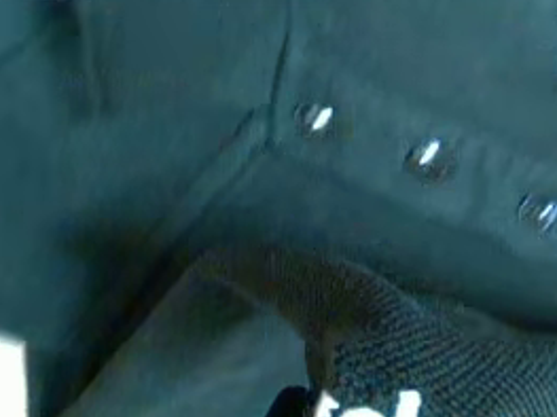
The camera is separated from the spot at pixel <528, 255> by 8 in.
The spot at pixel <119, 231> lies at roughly 8 in from the camera.
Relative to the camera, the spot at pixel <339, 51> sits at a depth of 8 in.
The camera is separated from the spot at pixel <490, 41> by 8 in.
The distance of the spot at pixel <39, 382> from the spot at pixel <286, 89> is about 4 in.
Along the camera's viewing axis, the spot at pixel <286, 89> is 8 in out.
